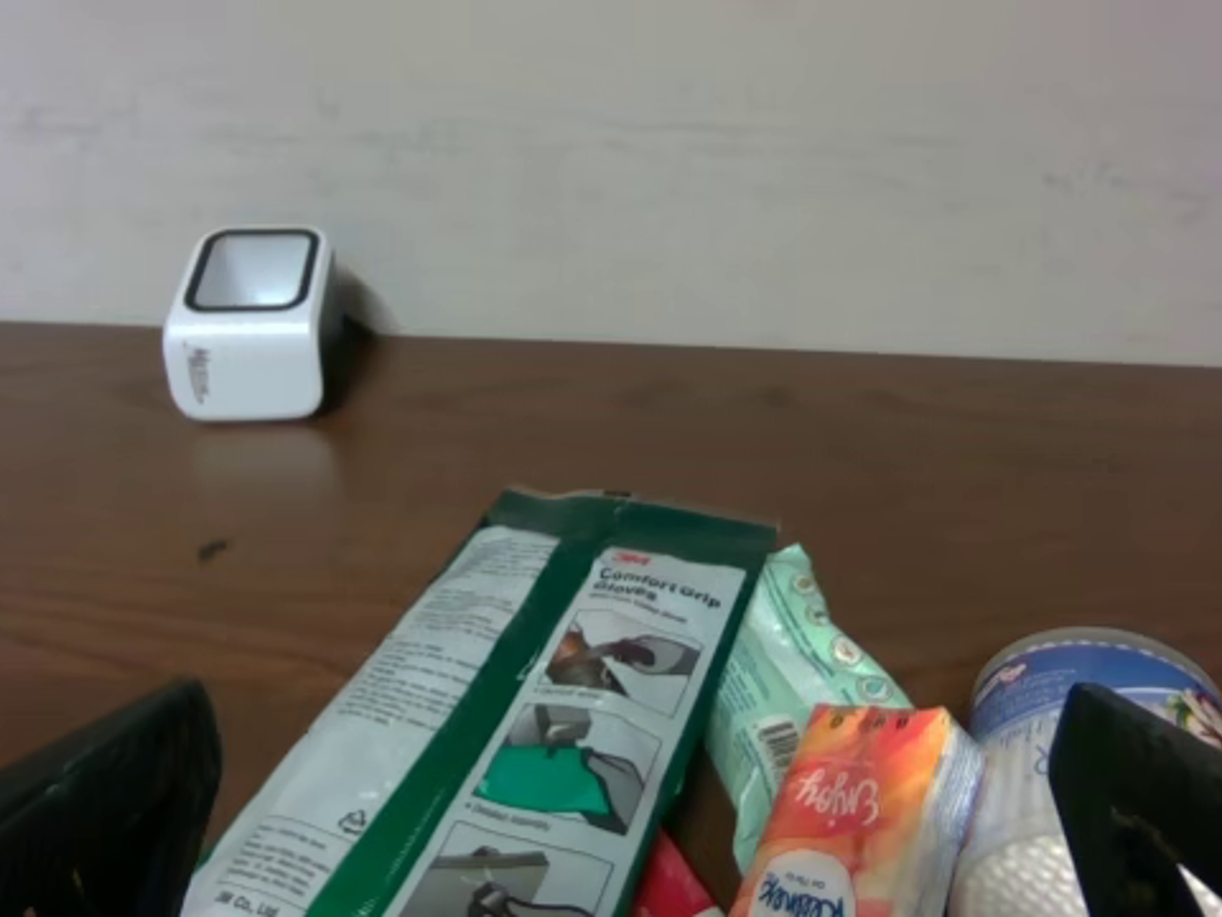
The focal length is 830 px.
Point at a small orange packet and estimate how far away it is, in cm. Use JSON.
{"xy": [879, 788], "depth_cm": 22.6}
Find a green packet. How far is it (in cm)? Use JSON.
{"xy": [472, 788], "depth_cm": 25.6}
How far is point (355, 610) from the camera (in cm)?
36.1
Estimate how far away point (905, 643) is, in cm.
35.3
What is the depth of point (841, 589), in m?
0.382
